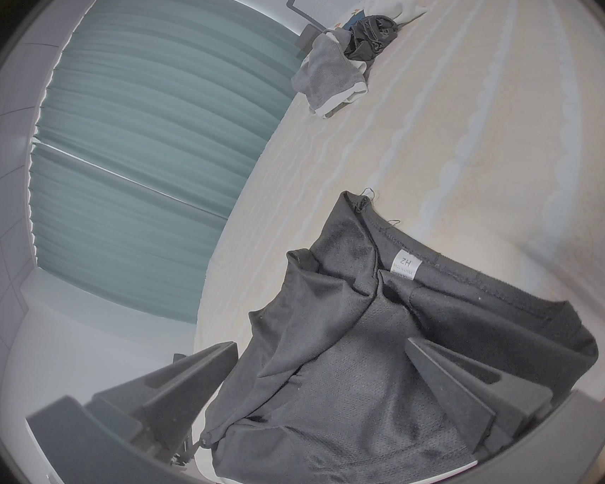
**Taking depth into account, what's the distance between the spot at pixel (328, 361) and the spot at pixel (312, 390)? Round it. Use a full sentence.**
distance from the spot at pixel (328, 361) to the spot at pixel (312, 390) is roughly 0.03 metres

**Can you tell how far the spot at pixel (276, 209) is from the camera? Round it. Use a full sentence.**
The spot at pixel (276, 209) sits 0.40 metres from the camera.

**I need to know which of the spot at pixel (328, 361) and the spot at pixel (211, 280) is farther from the camera. Use a full sentence.**
Comparing the spot at pixel (211, 280) and the spot at pixel (328, 361), the more distant object is the spot at pixel (211, 280).

**Need to know the nearer one: the spot at pixel (312, 390) or the spot at pixel (372, 114). Use a full sentence.**
Of the spot at pixel (372, 114) and the spot at pixel (312, 390), the one nearer the lens is the spot at pixel (312, 390).

**What's the distance to the spot at pixel (410, 186) from the camera position? Round it. Use a full sentence.**
The picture puts the spot at pixel (410, 186) at a depth of 0.13 metres.

**Need depth of the spot at pixel (375, 270) from the camera. Round it. Use a full sentence.**
The spot at pixel (375, 270) is at a depth of 0.13 metres.

